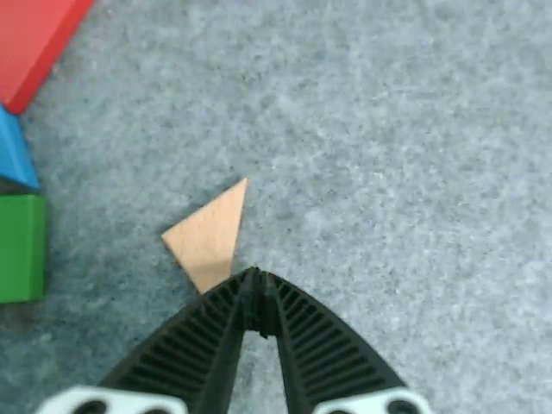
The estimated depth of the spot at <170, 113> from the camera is 14.4 cm.
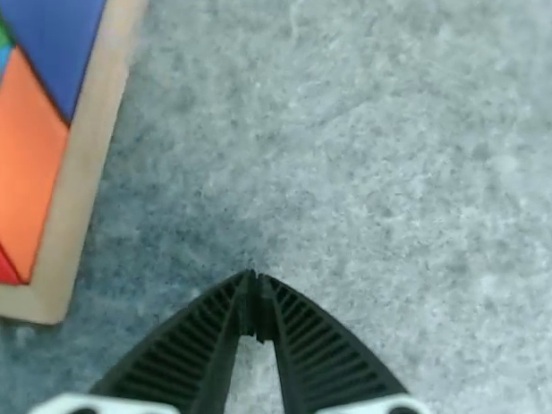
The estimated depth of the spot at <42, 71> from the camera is 13.2 cm.
